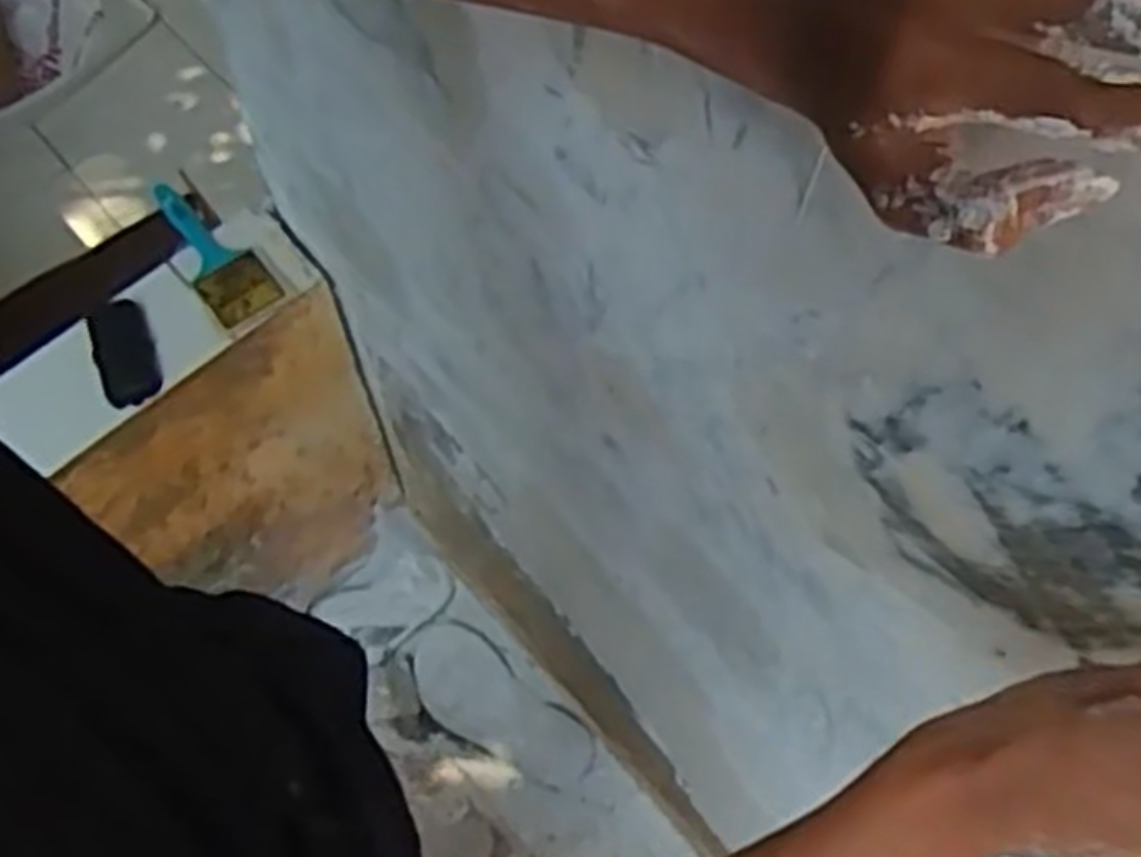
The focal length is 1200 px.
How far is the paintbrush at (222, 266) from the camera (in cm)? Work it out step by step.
Opposite edges: (156, 185), (259, 315)
Actual span across the view: about 16.5 cm
Span in the image = sqrt((259 - 156)^2 + (315 - 185)^2) = 166 px
Depth = focal length * actual span / span in the image = 1200 * 16.5 / 166 = 119.3 cm
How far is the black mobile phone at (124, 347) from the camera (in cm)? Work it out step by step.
Opposite edges: (108, 302), (141, 404)
Actual span across the view: about 10.2 cm
Span in the image = sqrt((141 - 108)^2 + (404 - 302)^2) = 107 px
Depth = focal length * actual span / span in the image = 1200 * 10.2 / 107 = 114.4 cm
